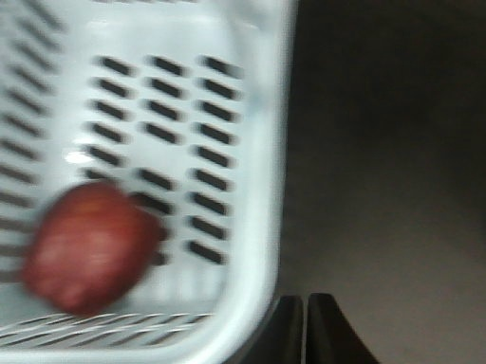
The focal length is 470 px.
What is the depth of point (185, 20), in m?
0.38
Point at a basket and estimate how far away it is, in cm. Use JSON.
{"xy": [262, 143], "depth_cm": 22.0}
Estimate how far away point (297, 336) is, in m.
0.10
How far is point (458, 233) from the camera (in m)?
0.35
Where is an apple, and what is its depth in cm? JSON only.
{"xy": [89, 246], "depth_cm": 28.1}
